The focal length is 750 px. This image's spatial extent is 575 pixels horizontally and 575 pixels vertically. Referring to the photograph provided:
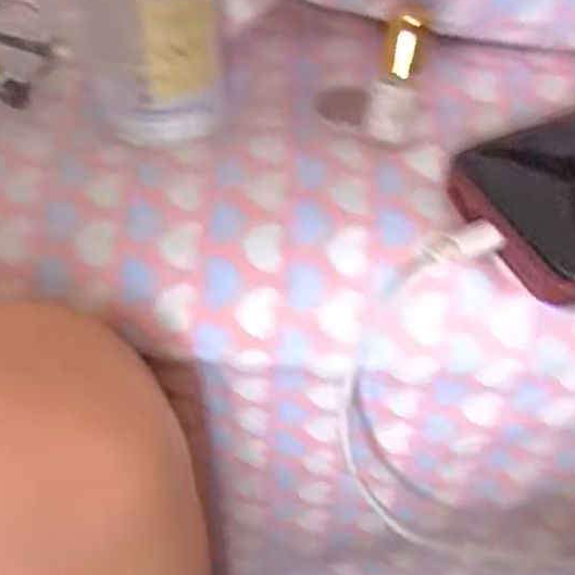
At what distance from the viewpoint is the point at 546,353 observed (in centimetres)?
28.2

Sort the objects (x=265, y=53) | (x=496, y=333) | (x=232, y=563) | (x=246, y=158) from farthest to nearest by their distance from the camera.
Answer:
(x=232, y=563), (x=265, y=53), (x=246, y=158), (x=496, y=333)

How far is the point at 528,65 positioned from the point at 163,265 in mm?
200

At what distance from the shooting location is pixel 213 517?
1.249ft

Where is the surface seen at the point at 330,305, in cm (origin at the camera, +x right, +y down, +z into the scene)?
(1.6, 0.8, 28.2)

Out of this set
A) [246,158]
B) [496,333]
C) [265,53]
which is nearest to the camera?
[496,333]

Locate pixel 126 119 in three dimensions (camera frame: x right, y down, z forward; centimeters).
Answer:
(-7.0, -7.2, 33.3)

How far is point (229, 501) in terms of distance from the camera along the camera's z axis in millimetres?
370

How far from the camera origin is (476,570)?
42.0cm

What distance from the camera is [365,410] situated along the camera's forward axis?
31.1cm

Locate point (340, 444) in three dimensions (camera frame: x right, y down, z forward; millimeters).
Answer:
(24, 71, 332)

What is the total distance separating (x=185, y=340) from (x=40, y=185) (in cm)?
8.2

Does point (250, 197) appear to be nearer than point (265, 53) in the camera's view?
Yes

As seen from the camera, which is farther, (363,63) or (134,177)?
(363,63)

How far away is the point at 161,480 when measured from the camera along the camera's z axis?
247 millimetres

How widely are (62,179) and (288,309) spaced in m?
0.102

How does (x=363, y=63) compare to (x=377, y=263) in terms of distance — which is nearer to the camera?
(x=377, y=263)

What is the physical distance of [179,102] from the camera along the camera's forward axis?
333 millimetres

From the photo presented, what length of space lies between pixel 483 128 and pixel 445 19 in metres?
0.049

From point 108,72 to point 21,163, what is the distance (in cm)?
6.3

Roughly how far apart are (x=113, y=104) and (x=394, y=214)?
136 mm

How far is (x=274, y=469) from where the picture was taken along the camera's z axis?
35.1 centimetres

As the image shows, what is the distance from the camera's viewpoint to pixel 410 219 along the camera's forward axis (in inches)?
11.64
